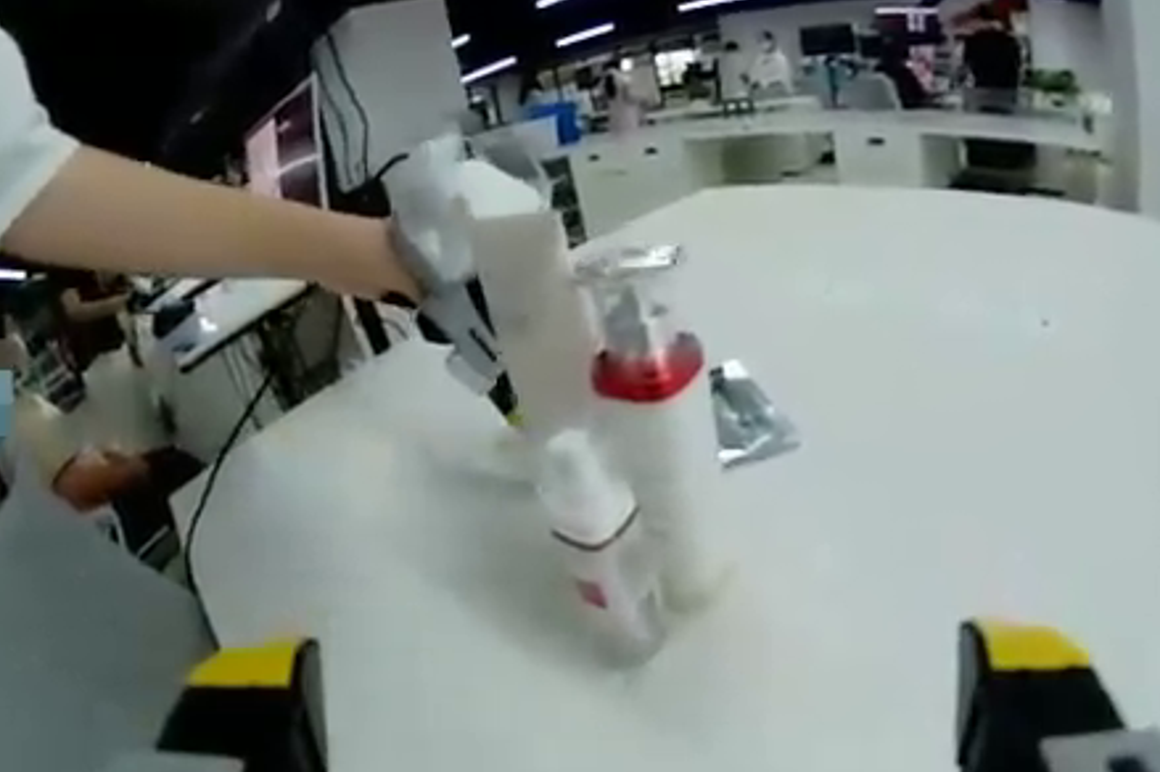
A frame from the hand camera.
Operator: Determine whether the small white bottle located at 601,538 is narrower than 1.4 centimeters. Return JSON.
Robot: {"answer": false}
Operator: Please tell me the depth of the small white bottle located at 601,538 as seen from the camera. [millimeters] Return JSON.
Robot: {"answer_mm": 195}
